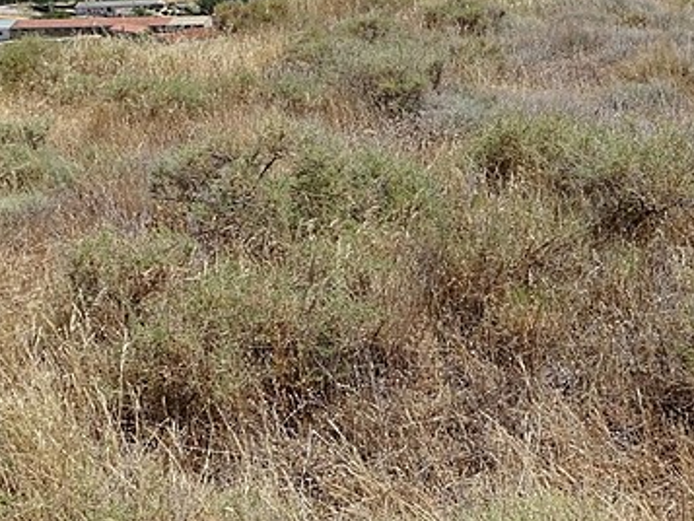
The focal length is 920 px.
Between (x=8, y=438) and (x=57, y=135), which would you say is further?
(x=57, y=135)

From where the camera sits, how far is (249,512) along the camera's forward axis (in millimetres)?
2567

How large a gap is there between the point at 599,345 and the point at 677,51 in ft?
17.4

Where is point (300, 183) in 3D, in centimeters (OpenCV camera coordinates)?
(-22, -38, 454)

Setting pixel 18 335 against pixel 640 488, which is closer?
pixel 640 488

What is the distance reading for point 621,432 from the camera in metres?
2.91

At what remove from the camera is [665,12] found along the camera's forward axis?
9759mm

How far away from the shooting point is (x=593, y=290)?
142 inches

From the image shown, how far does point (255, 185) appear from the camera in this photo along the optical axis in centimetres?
459

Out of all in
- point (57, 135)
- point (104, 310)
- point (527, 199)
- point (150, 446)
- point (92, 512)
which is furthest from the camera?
point (57, 135)

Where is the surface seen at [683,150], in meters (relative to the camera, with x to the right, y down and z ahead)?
(1.75, -0.57, 4.61)

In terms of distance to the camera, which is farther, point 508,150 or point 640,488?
point 508,150

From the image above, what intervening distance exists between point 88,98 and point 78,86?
1.11 feet

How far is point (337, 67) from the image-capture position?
7.38 m

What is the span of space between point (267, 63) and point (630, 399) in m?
6.07

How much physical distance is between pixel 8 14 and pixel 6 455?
119ft

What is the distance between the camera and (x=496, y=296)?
3.60m

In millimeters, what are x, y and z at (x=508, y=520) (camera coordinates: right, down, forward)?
(405, 647, 2260)

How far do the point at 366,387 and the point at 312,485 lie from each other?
46cm

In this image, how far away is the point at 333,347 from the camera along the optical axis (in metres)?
3.26

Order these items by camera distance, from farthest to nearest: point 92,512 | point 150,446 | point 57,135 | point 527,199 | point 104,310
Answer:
point 57,135
point 527,199
point 104,310
point 150,446
point 92,512

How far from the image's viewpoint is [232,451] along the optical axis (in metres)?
2.94

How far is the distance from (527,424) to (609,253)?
1250 mm
